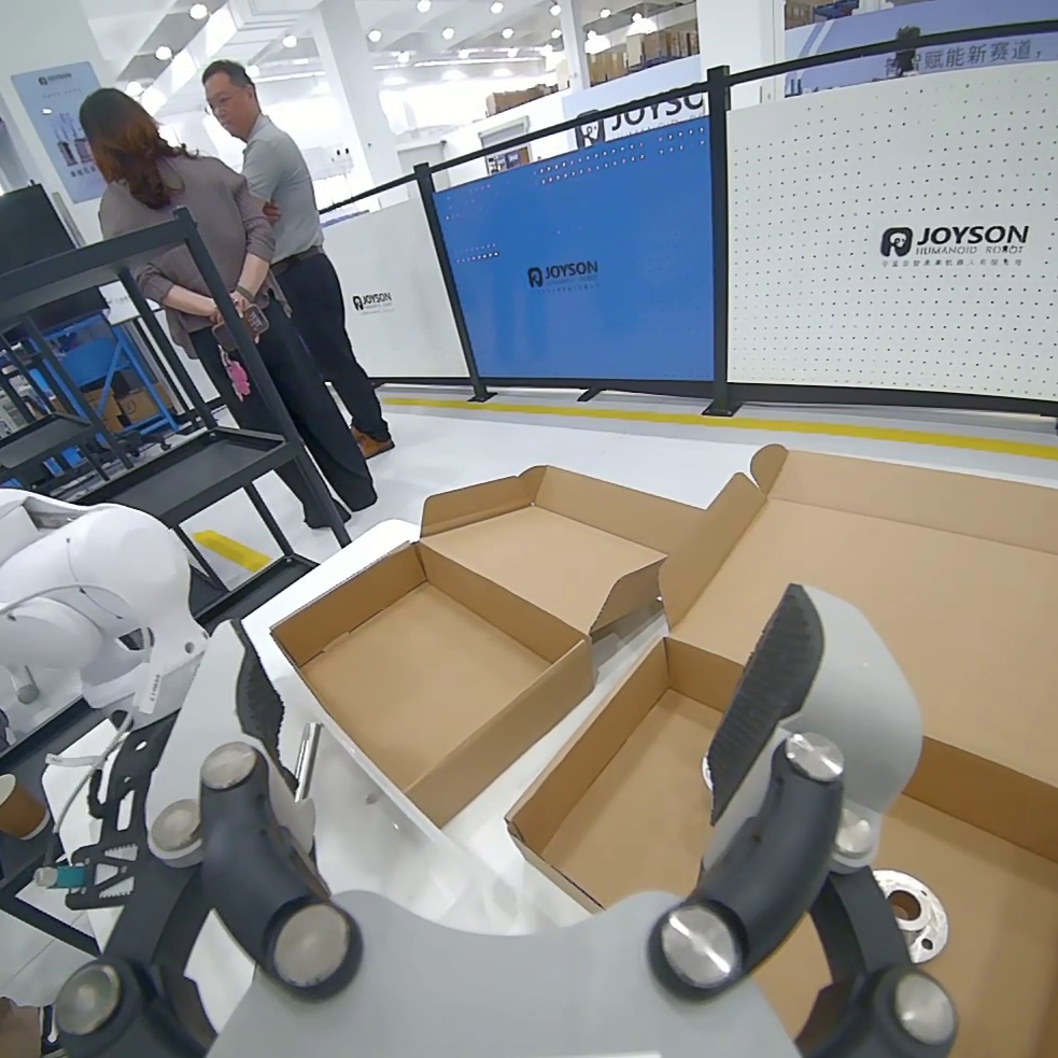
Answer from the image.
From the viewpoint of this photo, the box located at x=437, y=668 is 56.1 cm away.
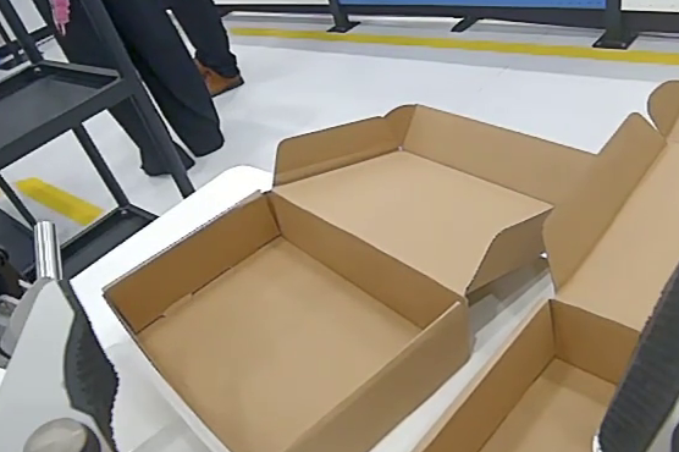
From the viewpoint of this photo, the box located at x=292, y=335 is 56.1 cm away.
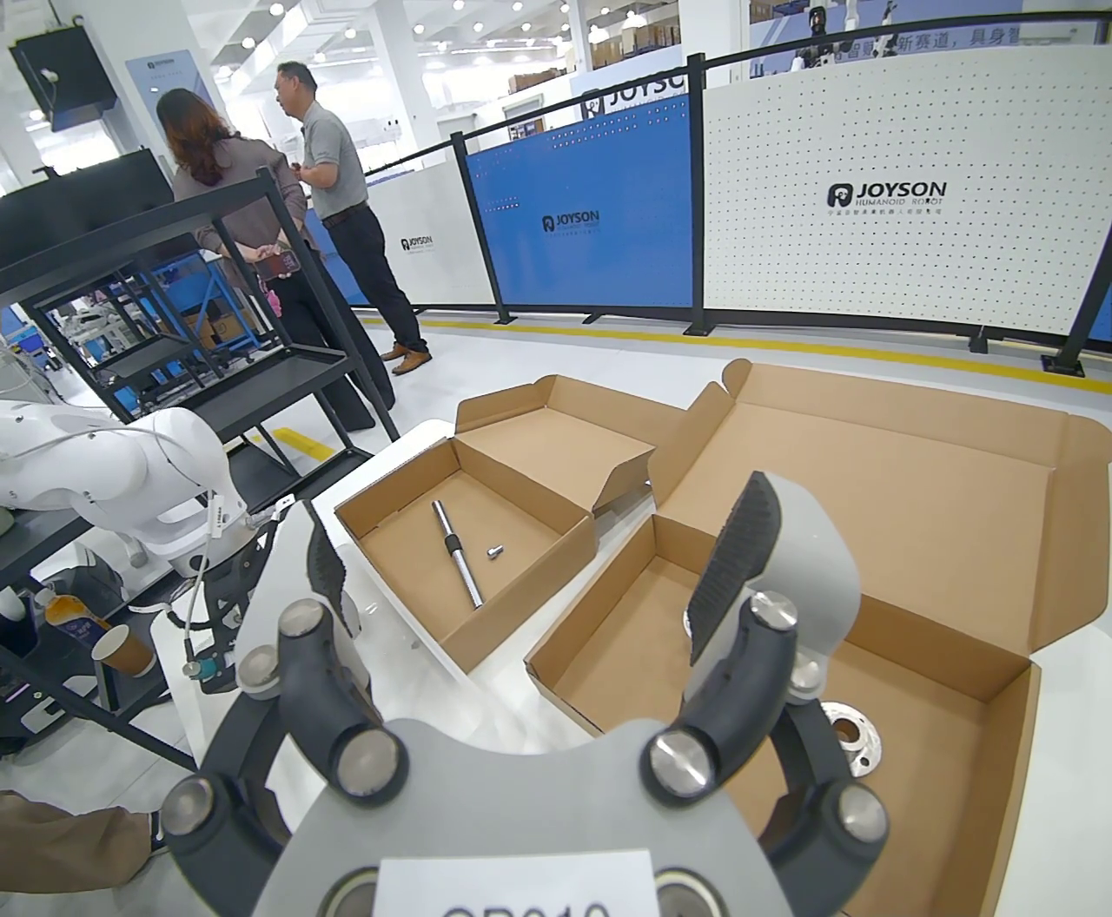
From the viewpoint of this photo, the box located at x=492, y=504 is 60.3 cm away.
